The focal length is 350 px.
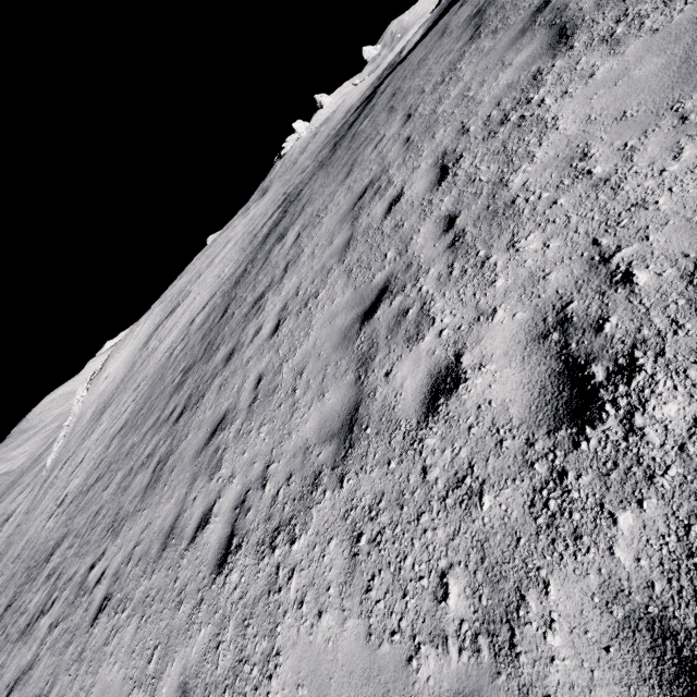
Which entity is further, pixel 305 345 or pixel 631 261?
pixel 305 345

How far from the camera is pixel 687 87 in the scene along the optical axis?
2793 mm

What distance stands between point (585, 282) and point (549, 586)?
6.57ft

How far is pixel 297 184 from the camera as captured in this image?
17.9 metres

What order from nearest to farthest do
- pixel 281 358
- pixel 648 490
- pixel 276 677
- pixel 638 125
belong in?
pixel 648 490 → pixel 276 677 → pixel 638 125 → pixel 281 358

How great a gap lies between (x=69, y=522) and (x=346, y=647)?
15.0m

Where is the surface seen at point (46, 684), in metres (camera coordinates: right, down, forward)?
(-5.30, 5.89, 6.11)

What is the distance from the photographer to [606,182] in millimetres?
2896

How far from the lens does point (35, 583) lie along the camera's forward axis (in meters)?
11.3

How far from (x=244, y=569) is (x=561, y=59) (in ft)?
23.5

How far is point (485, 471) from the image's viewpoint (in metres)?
2.38

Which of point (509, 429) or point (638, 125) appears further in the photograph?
point (638, 125)

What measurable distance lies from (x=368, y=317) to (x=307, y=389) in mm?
1301

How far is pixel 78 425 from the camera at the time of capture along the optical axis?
100.0 ft

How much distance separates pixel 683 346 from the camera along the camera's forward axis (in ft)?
6.32

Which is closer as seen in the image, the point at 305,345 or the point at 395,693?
the point at 395,693

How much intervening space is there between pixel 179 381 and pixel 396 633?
1106 centimetres

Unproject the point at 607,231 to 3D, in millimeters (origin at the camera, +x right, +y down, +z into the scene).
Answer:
(1966, -890, 2648)

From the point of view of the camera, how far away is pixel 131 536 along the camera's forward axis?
6.95 metres

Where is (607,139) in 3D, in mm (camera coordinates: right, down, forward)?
(2325, -1875, 3133)

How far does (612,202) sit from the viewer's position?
9.02ft

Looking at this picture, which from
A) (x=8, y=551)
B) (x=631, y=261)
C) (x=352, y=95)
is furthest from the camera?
(x=352, y=95)

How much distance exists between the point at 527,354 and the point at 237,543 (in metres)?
3.76
